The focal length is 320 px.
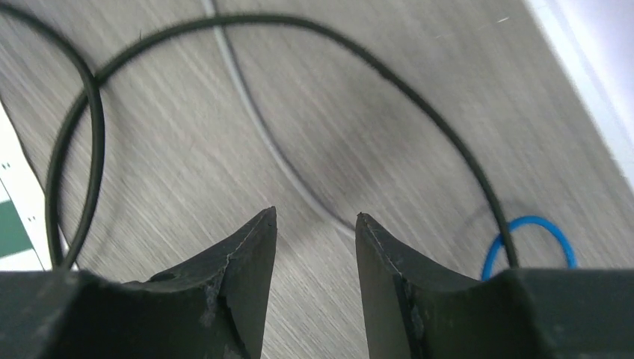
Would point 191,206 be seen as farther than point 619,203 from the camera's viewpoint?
No

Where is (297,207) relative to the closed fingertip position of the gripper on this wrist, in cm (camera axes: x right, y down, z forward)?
(-1.2, 0.2, 7.9)

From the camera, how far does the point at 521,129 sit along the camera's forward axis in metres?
0.232

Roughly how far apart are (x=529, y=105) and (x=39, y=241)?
13.99 inches

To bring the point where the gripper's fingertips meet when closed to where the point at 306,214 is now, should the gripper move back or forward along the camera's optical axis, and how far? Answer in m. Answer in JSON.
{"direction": "forward", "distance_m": 0.080}

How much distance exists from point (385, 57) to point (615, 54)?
153mm

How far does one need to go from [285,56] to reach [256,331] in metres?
0.171

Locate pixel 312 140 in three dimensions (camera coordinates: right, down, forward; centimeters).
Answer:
(-0.4, -2.8, 22.3)

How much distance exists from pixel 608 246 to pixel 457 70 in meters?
0.185

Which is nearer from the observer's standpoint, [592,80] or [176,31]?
[176,31]

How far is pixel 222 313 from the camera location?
0.227 ft

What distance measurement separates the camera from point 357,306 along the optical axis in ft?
0.796

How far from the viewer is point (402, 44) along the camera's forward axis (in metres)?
0.218

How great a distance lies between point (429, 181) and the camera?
9.16 inches

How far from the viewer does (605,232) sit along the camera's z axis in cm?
24.9

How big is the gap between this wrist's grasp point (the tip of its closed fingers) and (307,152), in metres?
0.083

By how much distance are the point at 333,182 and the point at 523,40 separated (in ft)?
0.545

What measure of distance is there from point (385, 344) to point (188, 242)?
0.598 feet

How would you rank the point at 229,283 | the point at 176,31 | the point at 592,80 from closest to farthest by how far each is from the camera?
1. the point at 229,283
2. the point at 176,31
3. the point at 592,80

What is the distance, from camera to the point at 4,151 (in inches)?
8.16

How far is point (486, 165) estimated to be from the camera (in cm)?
23.4

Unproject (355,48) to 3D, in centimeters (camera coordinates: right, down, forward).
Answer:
(2.4, -8.8, 21.4)

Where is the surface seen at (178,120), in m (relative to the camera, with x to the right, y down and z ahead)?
(-0.094, -0.040, 0.214)

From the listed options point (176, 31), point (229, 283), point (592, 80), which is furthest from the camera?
point (592, 80)

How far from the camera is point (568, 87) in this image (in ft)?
0.757

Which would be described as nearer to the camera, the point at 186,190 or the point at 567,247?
the point at 186,190

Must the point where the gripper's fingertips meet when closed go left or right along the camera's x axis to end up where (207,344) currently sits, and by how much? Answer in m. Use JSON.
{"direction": "left", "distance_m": 0.019}
